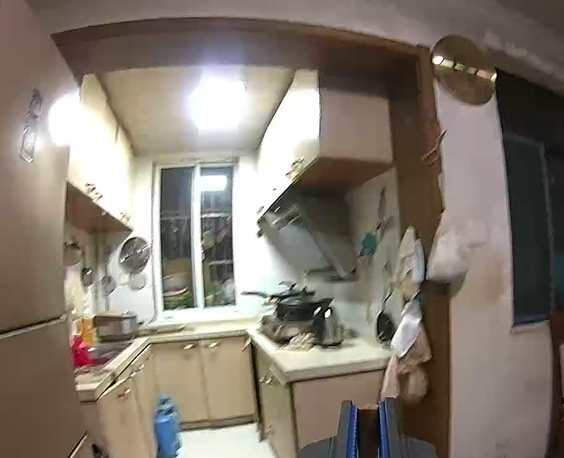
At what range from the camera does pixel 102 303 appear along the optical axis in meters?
2.974

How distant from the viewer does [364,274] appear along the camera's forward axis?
2.085 metres

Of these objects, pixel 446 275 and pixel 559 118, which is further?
pixel 559 118

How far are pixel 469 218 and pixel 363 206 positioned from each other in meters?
0.761

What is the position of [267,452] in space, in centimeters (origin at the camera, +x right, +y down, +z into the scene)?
(-15.2, 146.4, 223.0)

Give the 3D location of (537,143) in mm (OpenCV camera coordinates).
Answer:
(1324, -540, 1691)

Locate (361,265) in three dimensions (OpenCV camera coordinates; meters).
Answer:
(0.453, 0.206, 2.128)

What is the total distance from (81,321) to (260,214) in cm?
159.3

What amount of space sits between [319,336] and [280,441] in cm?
61.8

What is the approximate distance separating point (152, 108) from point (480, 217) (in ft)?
7.101

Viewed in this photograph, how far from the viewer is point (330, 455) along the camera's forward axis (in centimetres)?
8.4

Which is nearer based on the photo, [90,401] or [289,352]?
[90,401]

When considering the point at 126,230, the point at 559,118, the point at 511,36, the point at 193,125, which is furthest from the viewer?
the point at 126,230

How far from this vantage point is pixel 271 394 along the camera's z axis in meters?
1.955

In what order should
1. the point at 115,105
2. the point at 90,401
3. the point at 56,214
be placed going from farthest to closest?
the point at 115,105
the point at 90,401
the point at 56,214

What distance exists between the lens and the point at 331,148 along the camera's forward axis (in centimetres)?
162.8

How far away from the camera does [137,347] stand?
2.347 metres

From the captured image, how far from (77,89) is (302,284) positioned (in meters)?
2.204

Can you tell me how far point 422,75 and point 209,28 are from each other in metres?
0.867

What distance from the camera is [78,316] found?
92.79 inches

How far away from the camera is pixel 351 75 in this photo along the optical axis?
1675mm

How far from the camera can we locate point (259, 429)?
2.635 metres

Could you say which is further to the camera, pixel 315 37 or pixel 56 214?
pixel 315 37
